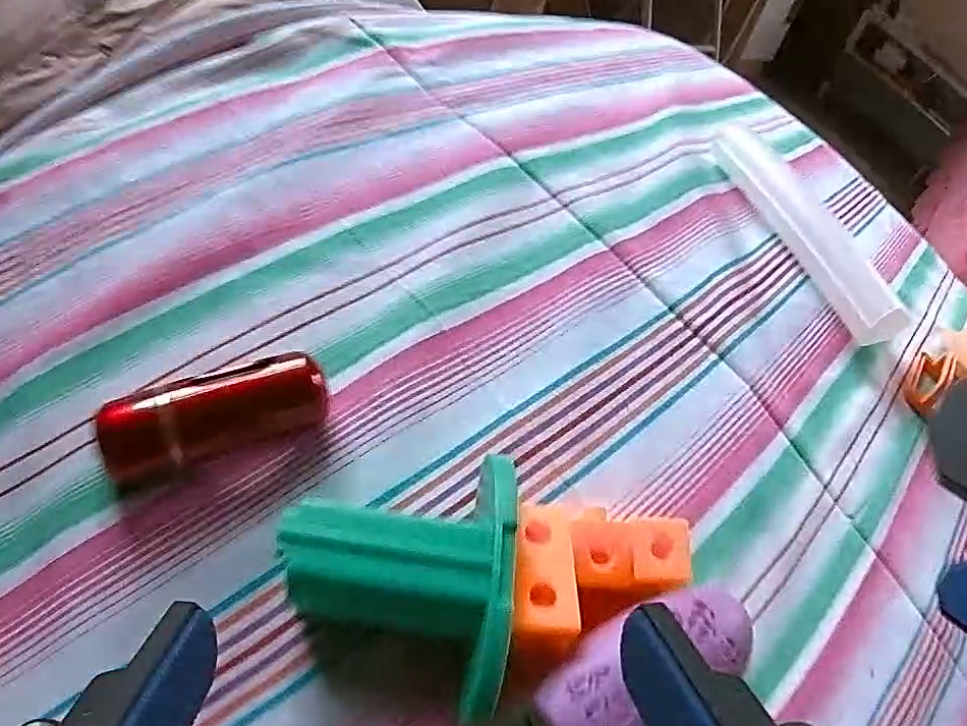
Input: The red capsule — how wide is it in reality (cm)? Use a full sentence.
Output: Width-wise, the red capsule comes in at 2.4 centimeters.
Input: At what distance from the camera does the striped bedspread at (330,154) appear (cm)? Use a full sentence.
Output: The striped bedspread is at a depth of 26.4 centimeters.
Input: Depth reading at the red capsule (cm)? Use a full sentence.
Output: The red capsule appears at a camera distance of 17.4 centimeters.
